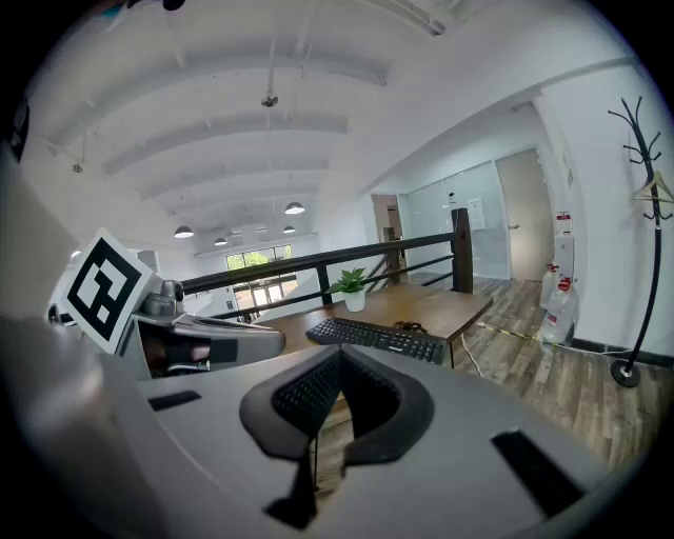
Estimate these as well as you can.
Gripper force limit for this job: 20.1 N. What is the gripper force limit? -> 20.1 N
Which of the spot at pixel (275, 339) and the spot at pixel (434, 302) is the camera farther from? Return JSON. -> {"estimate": "spot at pixel (434, 302)"}
please estimate depth for the spot at pixel (387, 328)
(Unit: mm) Return JSON. -> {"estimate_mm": 472}
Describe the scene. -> This is a bright indoor space with white walls and a high ceiling, seen through a wide-angle lens. A desk holding a keyboard and a small potted plant stands near a dark railing. On the right are a door, some clear plastic jugs on the floor and a black coat rack.
How far back from the lens is the keyboard seen at (379, 338), in mm? Return JSON. -> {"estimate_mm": 432}
Would the spot at pixel (343, 334) be more than 990 millimeters from the camera in this shot? Return JSON. -> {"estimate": false}
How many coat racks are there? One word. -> One
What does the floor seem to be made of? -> It seems to be made of wood or wood-look planks.
